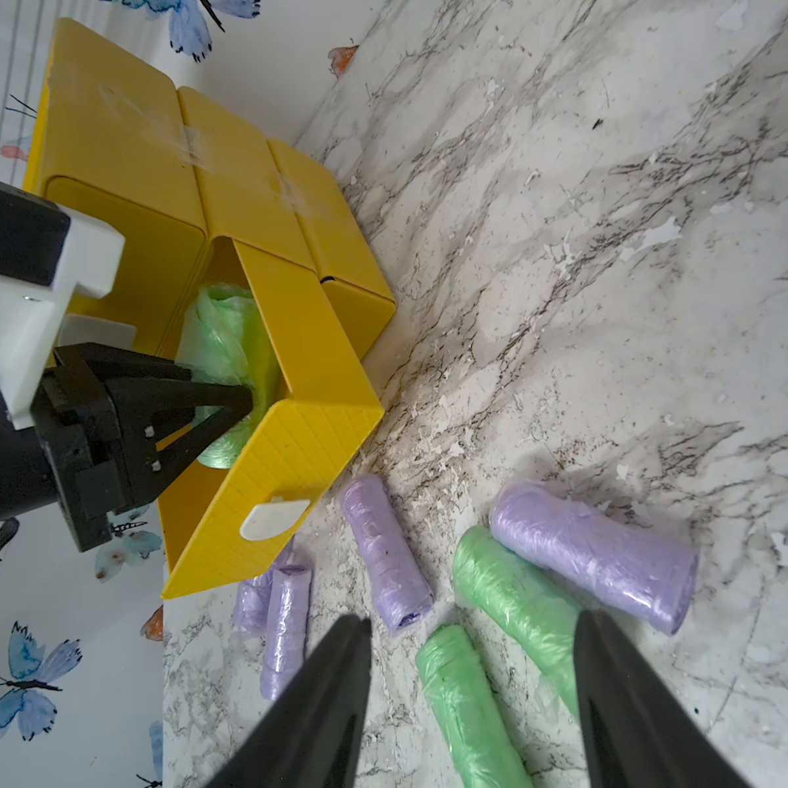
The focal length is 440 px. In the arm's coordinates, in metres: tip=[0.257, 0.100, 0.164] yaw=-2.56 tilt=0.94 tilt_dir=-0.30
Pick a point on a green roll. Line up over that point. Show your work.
Green roll: pixel (454, 682)
Going straight down, the gripper lands at: (662, 568)
Offset right in the image ~ -0.127 m
Offset up in the image ~ -0.075 m
Image right, in the arm's axes = (cos(yaw), sin(yaw)) = (cos(-2.56), sin(-2.56)) = (-0.836, -0.549)
Image up, in the arm's axes = (-sin(yaw), cos(yaw)) = (0.549, -0.836)
Move = offset right * image right + offset up * image up = -0.127 * (-0.836, -0.549) + (-0.075) * (0.549, -0.836) = (0.065, 0.132) m
Goal = tip + move = (0.257, 0.100) + (0.065, 0.132) = (0.322, 0.232) m
Length of the move = sqrt(0.065**2 + 0.132**2) = 0.147 m
Lined up before moving (within 0.02 m)? 0.147 >= 0.02, so no
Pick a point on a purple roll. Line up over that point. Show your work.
Purple roll: pixel (634, 567)
Going straight down, the gripper lands at: (662, 568)
Offset right in the image ~ -0.011 m
Offset up in the image ~ -0.001 m
Image right, in the arm's axes = (cos(yaw), sin(yaw)) = (cos(-2.56), sin(-2.56)) = (-0.836, -0.549)
Image up, in the arm's axes = (-sin(yaw), cos(yaw)) = (0.549, -0.836)
Move = offset right * image right + offset up * image up = -0.011 * (-0.836, -0.549) + (-0.001) * (0.549, -0.836) = (0.009, 0.007) m
Goal = tip + move = (0.257, 0.100) + (0.009, 0.007) = (0.266, 0.107) m
Length of the move = sqrt(0.009**2 + 0.007**2) = 0.011 m
Lined up before moving (within 0.02 m)? 0.011 < 0.02, so yes
